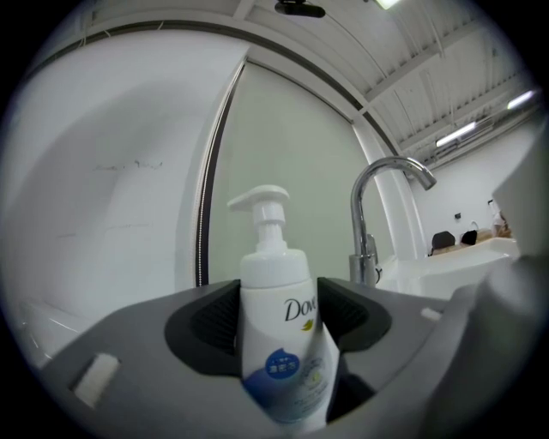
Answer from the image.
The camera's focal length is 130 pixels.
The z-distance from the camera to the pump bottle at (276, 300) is 2.3 inches.
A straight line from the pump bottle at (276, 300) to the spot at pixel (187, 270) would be 5.3 inches long.
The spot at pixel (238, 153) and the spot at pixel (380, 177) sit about 58.5 inches from each other.
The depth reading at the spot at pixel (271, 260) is 2.6 inches.
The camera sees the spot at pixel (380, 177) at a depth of 45.2 inches.
